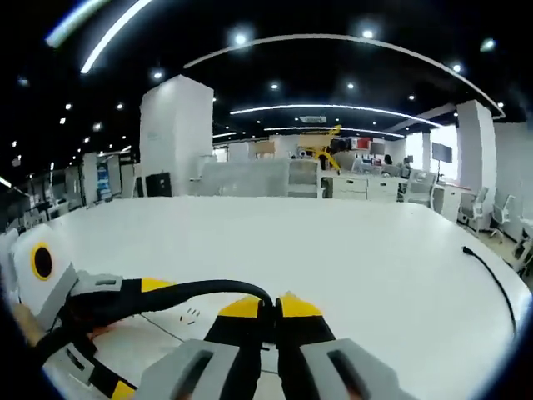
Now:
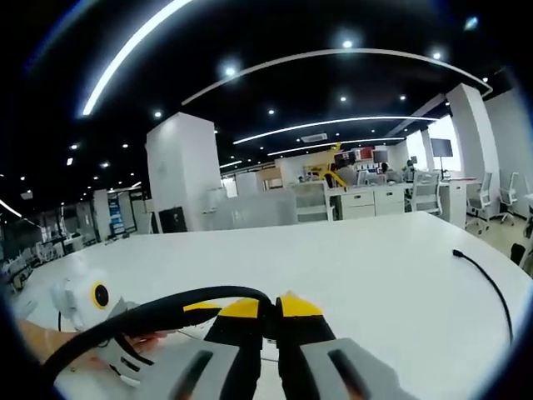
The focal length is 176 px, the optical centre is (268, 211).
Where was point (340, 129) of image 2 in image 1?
[341, 115]
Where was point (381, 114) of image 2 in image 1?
[386, 109]
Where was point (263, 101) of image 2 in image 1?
[268, 74]
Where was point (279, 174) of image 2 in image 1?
[272, 149]
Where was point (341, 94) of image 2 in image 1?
[349, 81]
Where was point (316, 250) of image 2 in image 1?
[310, 228]
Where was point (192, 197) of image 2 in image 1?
[181, 164]
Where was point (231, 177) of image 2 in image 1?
[223, 147]
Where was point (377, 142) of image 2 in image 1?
[376, 135]
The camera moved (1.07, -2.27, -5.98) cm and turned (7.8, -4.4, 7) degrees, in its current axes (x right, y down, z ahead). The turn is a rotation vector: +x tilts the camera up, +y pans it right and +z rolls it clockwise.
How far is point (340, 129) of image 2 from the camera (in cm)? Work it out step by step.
In image 1: (341, 115)
Lens distortion: too large to triangulate
Estimated depth ≈ 494.5 cm
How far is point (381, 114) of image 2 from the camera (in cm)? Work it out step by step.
In image 1: (386, 109)
Lens distortion: too large to triangulate
Estimated depth ≈ 384.2 cm
